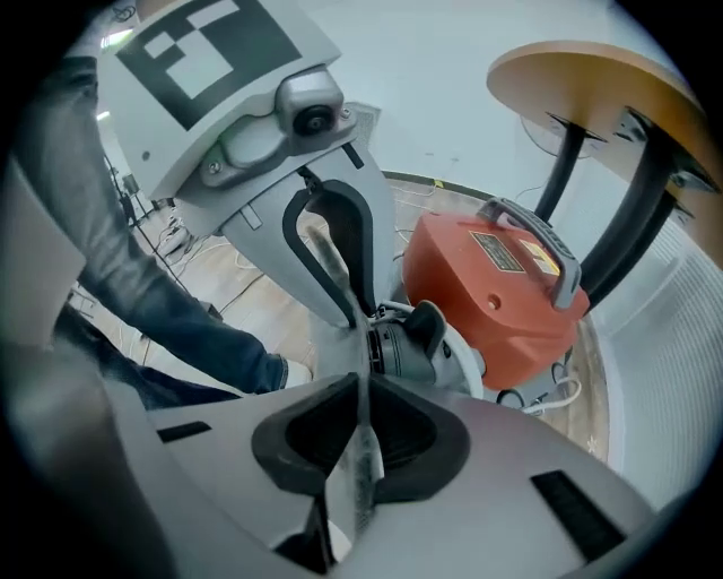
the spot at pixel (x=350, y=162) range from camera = 4.0 in.
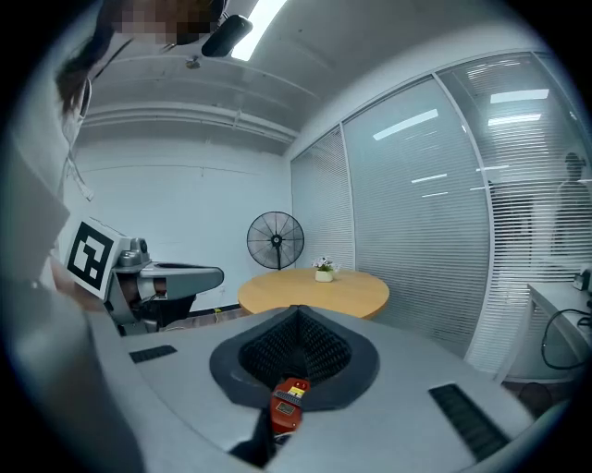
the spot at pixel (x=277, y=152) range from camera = 92.3 in.
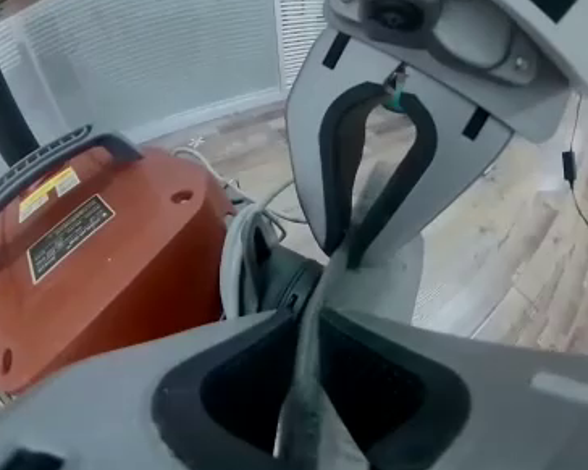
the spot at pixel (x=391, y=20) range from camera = 2.7 in.
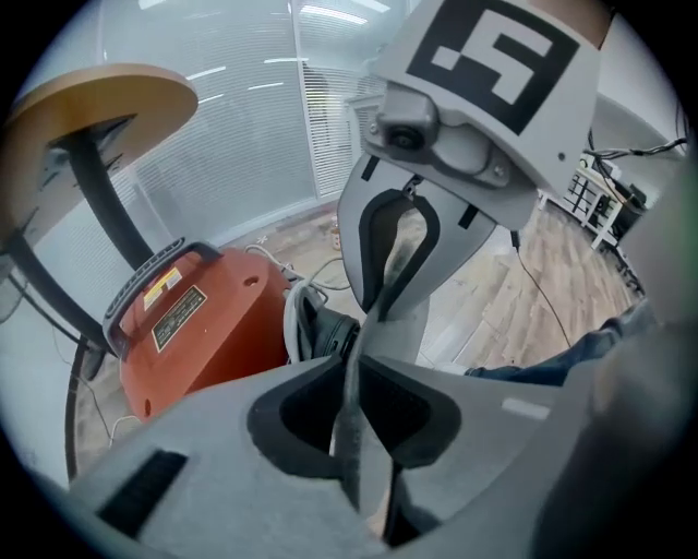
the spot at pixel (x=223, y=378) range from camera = 3.1 in.
